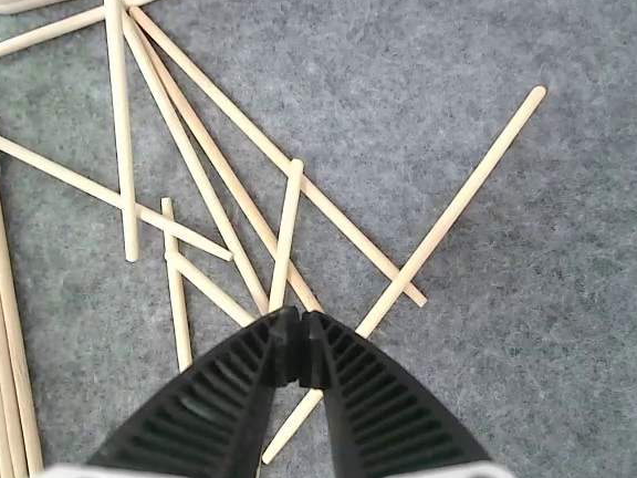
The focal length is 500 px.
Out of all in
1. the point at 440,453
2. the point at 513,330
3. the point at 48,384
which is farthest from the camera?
the point at 48,384

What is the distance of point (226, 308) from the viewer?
216 mm

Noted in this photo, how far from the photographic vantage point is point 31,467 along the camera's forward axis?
0.217 metres

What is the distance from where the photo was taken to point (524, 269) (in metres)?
0.204

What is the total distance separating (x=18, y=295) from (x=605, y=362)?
0.255 m

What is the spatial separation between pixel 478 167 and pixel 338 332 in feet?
0.398

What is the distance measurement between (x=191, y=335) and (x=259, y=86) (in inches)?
4.57

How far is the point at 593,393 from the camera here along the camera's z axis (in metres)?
0.194

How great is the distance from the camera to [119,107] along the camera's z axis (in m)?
0.234

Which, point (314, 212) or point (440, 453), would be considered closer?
point (440, 453)

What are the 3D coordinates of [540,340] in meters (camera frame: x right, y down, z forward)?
(0.090, 0.041, 0.199)

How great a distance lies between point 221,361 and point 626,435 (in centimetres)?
17.2

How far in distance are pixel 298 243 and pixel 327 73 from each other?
0.259 feet

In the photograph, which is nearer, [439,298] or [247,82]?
[439,298]

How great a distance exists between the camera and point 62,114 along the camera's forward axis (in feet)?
0.797

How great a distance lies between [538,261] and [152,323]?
167mm

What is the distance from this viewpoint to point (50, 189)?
23.8 cm

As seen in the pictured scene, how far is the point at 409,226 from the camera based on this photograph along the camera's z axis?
213 mm

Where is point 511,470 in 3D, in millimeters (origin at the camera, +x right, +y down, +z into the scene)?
(76, 92, 194)

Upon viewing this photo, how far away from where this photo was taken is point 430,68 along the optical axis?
0.221 metres

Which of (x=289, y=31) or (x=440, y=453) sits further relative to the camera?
(x=289, y=31)

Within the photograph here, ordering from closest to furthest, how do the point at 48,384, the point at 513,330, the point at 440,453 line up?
the point at 440,453 < the point at 513,330 < the point at 48,384

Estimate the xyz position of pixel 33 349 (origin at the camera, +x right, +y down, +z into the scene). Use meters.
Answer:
(-0.127, 0.049, 0.229)
